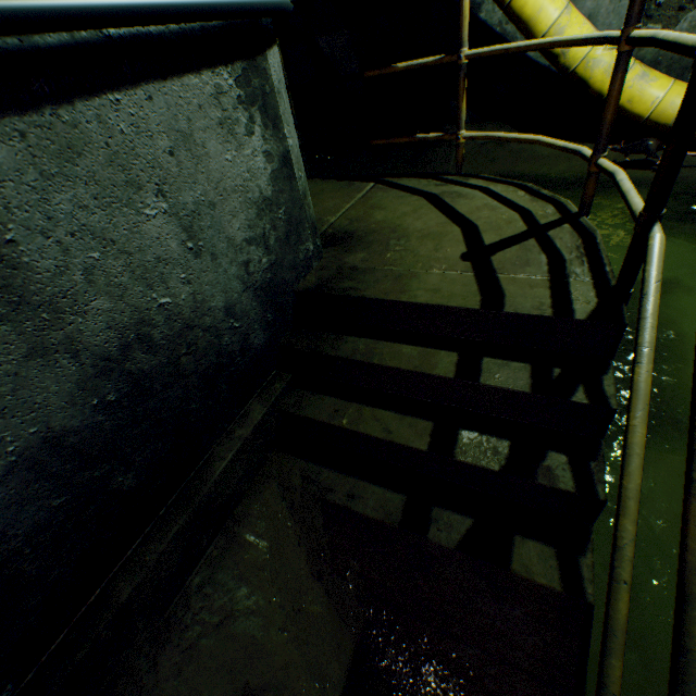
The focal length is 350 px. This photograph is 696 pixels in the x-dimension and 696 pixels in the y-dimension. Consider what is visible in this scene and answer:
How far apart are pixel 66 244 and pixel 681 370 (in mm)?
3127

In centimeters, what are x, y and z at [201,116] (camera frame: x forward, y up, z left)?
(117, 78, 49)

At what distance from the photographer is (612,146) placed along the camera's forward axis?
13.0 ft

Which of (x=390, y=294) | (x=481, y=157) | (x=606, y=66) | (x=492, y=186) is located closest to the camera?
(x=390, y=294)

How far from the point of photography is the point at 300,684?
1.19 m

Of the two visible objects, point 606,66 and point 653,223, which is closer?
point 653,223

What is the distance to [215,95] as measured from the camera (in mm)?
1209

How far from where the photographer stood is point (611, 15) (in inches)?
153

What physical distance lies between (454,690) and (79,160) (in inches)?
75.1

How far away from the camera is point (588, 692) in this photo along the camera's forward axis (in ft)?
4.10

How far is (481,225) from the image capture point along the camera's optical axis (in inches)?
78.2

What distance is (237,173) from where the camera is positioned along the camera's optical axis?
1354mm

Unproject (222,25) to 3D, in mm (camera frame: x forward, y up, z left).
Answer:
(1184, 1097, 427)

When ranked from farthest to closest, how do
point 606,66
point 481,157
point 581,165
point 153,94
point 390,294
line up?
1. point 481,157
2. point 581,165
3. point 606,66
4. point 390,294
5. point 153,94

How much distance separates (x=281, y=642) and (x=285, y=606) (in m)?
0.10

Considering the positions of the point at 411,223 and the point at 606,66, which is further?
the point at 606,66

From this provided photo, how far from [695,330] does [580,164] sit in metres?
2.98

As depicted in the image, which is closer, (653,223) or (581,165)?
(653,223)

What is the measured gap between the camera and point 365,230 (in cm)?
223

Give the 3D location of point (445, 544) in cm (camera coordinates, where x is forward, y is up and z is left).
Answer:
(125, -70, -35)

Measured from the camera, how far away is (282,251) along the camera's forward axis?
5.50 feet

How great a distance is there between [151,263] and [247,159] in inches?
23.8

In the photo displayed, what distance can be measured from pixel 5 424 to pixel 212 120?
1108 millimetres
